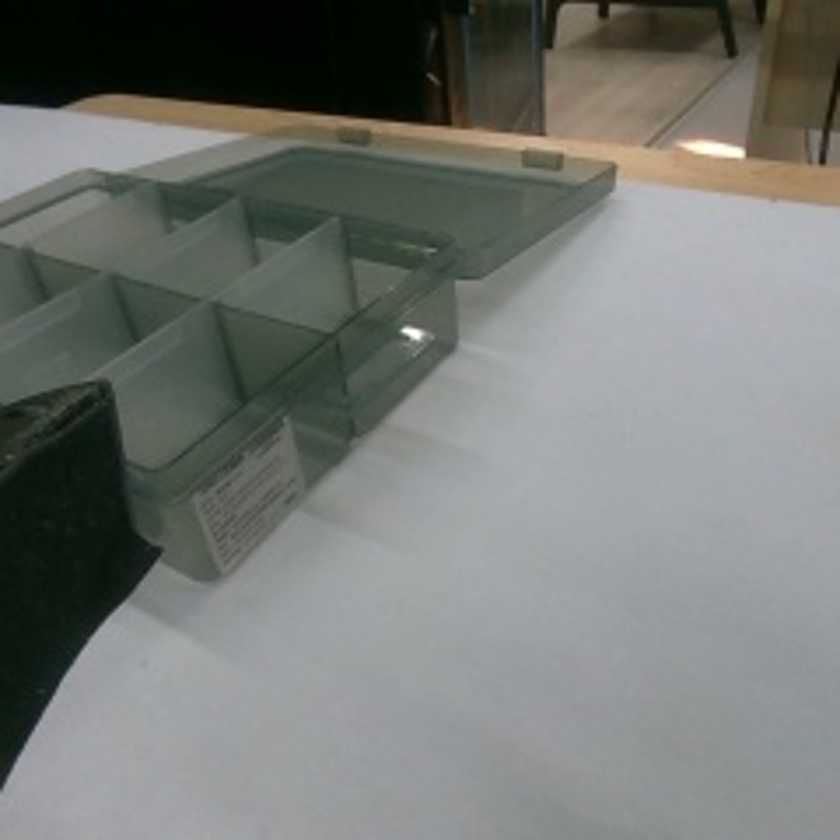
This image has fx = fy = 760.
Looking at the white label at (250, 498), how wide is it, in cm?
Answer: roughly 3.1 cm
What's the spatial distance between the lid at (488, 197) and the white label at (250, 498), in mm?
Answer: Around 233 mm, point to point.
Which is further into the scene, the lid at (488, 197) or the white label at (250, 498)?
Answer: The lid, I'd say.
